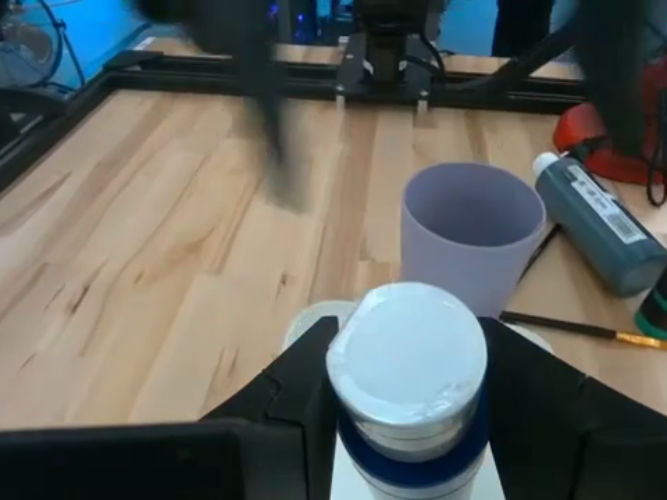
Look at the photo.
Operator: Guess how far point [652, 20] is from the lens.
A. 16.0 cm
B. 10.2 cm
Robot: B. 10.2 cm
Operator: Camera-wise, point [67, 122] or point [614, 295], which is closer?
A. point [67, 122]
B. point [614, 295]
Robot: B. point [614, 295]
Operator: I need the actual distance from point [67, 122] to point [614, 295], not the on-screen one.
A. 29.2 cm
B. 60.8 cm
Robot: B. 60.8 cm
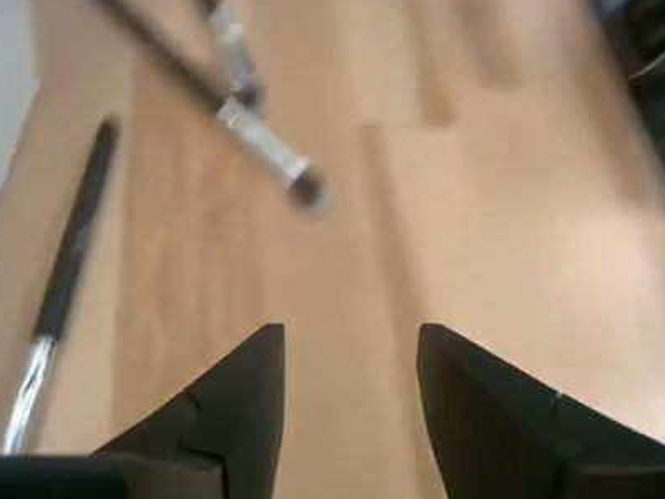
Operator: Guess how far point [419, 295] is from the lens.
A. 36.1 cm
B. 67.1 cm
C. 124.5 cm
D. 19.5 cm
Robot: D. 19.5 cm
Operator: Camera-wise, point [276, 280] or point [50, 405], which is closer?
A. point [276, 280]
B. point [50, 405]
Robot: B. point [50, 405]
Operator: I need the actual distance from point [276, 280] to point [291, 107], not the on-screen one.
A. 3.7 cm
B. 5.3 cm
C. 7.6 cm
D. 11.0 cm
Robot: C. 7.6 cm
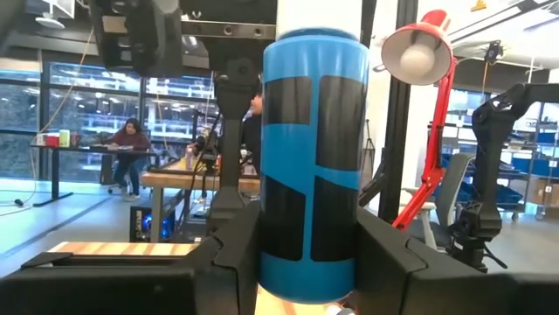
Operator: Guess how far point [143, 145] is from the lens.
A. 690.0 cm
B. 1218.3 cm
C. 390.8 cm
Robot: C. 390.8 cm
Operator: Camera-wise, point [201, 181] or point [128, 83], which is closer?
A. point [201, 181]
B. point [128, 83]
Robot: A. point [201, 181]
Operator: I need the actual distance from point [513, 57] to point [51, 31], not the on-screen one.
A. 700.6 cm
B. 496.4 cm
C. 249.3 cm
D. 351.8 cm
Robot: A. 700.6 cm
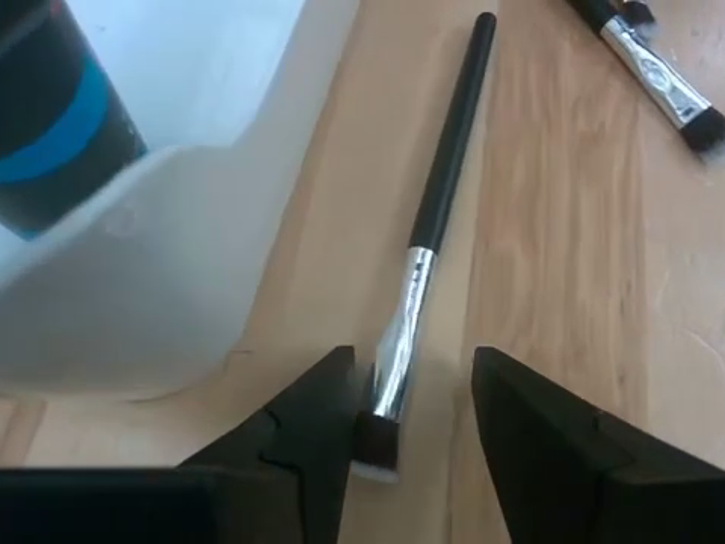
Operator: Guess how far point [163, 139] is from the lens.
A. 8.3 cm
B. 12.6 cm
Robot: B. 12.6 cm
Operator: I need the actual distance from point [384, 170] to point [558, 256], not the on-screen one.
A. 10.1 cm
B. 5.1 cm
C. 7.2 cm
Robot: B. 5.1 cm
